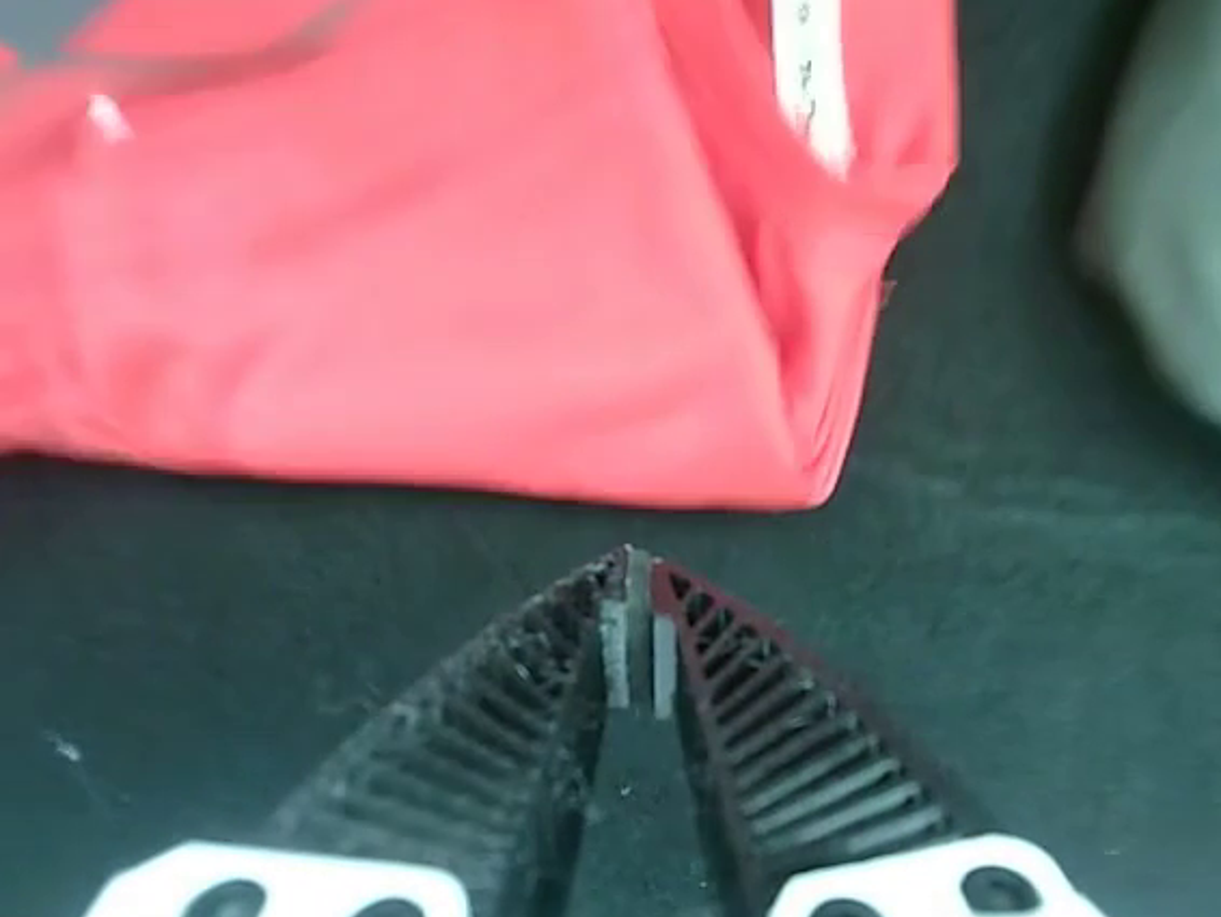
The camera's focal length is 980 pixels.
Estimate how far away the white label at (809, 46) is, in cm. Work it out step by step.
Physical span ≈ 1.2 cm
Endpoints: (772, 48), (841, 46)
Apparent span = √((841 − 772)² + (48 − 46)²) = 69 px
Distance = focal length × physical span ÷ apparent span = 980 × 1.2 ÷ 69 = 17.0 cm
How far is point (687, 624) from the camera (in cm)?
11.4
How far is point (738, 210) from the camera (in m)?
0.179
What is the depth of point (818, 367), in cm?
17.9
